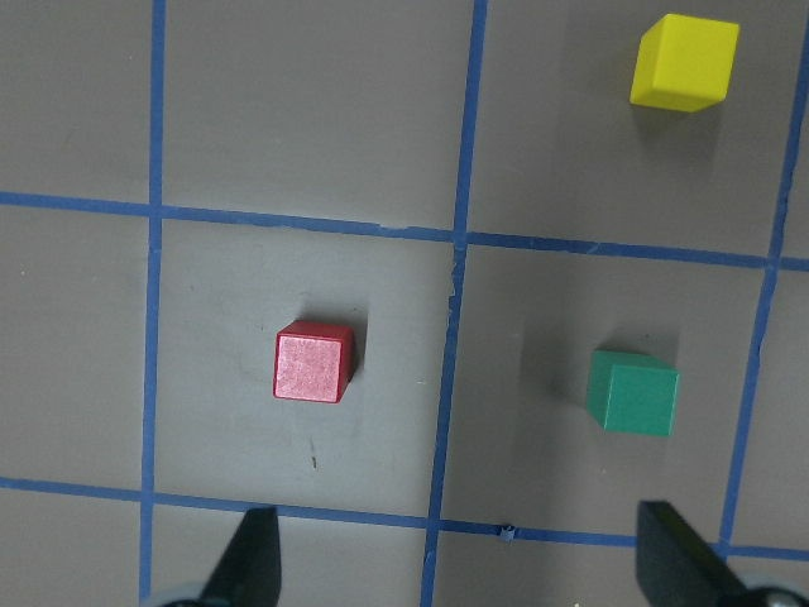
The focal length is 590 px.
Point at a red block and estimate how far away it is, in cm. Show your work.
Location: (312, 350)
Edges: (310, 399), (317, 322)
Span in pixels = sqrt((317 - 310)^2 + (399 - 322)^2) = 77 px
True span ≈ 5.9 cm
Depth = focal length * true span / span in pixels = 590 * 5.9 / 77 = 45.2 cm
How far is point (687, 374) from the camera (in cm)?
46.3
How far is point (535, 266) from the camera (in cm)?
45.4
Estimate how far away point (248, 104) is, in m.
0.443
